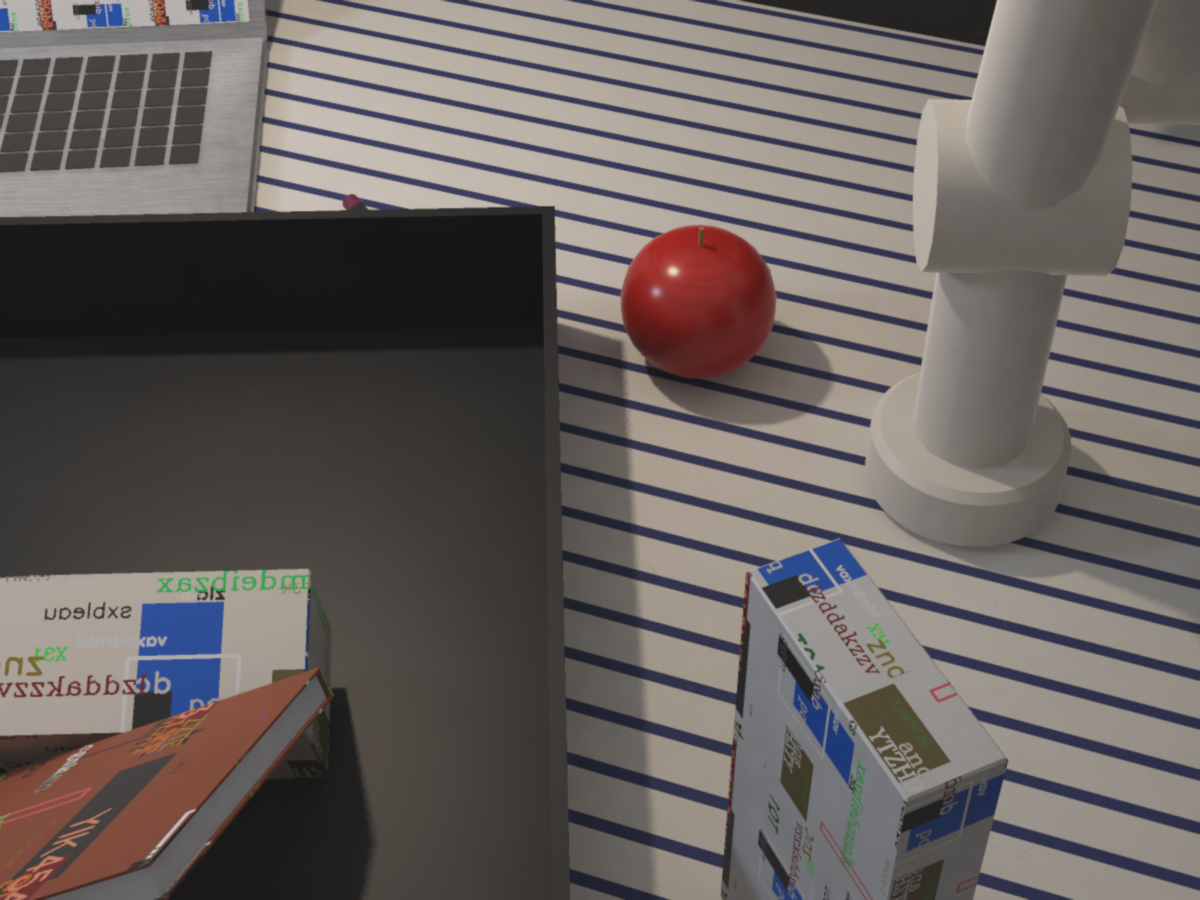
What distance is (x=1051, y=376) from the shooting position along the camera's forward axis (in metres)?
0.938

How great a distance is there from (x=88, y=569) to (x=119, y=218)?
0.177 m

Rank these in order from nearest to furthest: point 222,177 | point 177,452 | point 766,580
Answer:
point 766,580
point 177,452
point 222,177

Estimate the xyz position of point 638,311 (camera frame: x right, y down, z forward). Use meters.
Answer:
(0.018, -0.066, 0.903)

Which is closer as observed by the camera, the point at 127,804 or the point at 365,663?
the point at 127,804

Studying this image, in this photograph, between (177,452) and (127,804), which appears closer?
(127,804)

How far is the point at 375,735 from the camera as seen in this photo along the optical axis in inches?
30.69

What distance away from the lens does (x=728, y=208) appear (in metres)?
1.035

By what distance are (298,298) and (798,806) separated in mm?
436

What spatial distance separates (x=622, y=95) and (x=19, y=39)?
36.2 cm

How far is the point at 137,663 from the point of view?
0.711 meters

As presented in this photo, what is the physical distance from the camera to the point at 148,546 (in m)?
0.855

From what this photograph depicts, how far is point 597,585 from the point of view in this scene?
2.761 ft

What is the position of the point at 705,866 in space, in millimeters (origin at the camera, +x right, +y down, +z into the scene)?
(41, 163, 738)

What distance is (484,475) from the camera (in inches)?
34.89

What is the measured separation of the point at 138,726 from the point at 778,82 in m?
0.598

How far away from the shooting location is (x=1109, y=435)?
0.909 metres

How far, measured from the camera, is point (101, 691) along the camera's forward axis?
27.82 inches

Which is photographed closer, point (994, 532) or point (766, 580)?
point (766, 580)

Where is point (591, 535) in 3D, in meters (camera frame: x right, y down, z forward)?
(-0.004, 0.039, 0.863)

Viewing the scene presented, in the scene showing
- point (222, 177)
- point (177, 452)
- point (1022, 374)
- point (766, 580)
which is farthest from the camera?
point (222, 177)

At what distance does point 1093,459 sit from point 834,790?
1.208 feet

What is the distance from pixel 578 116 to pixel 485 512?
322mm
